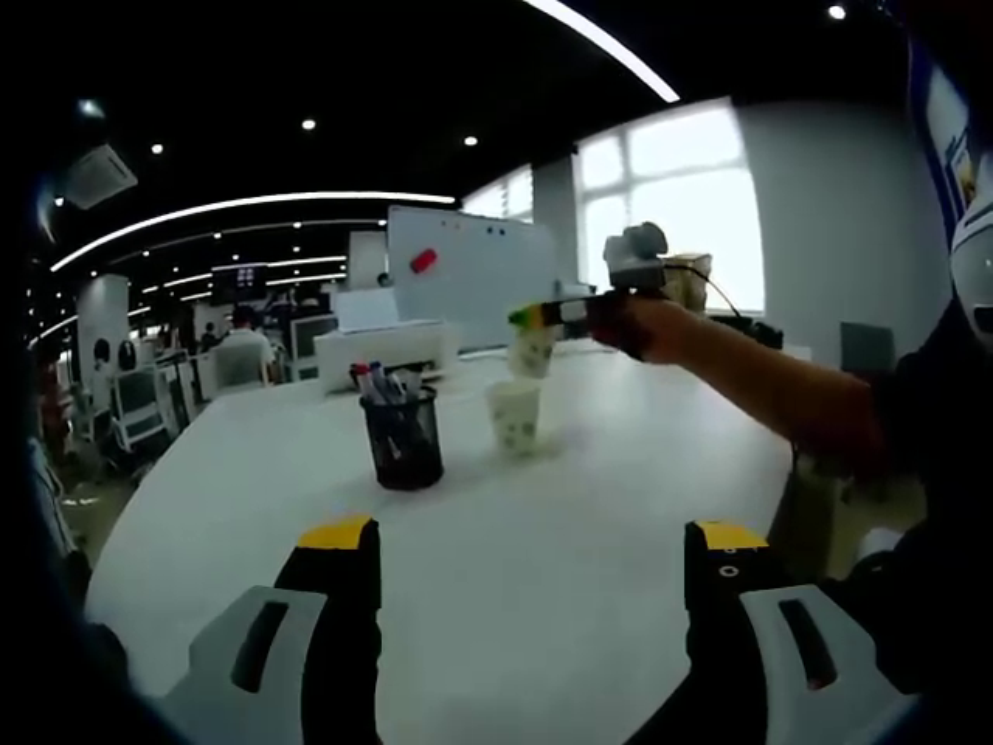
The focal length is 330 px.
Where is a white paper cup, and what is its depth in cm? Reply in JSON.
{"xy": [512, 399], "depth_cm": 38.3}
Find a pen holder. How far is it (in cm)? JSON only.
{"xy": [405, 443], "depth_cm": 31.8}
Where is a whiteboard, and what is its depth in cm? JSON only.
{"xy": [494, 267], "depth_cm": 142.2}
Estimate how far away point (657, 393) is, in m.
0.659
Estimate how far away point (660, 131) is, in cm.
202.7
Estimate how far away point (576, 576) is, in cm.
20.1
